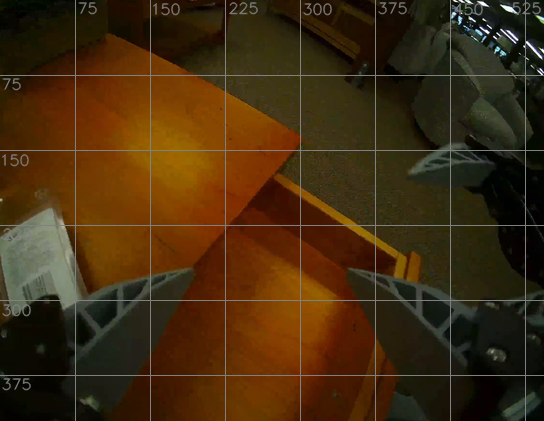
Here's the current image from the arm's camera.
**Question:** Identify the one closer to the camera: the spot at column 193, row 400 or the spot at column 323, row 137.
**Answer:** spot at column 193, row 400

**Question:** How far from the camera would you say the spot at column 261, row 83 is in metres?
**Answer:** 1.542

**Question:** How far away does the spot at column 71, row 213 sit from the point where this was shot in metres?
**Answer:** 0.175

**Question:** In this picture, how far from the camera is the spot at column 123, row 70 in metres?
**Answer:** 0.294

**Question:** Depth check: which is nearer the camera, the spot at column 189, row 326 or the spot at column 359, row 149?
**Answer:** spot at column 189, row 326

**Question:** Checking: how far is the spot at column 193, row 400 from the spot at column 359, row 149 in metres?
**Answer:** 1.486

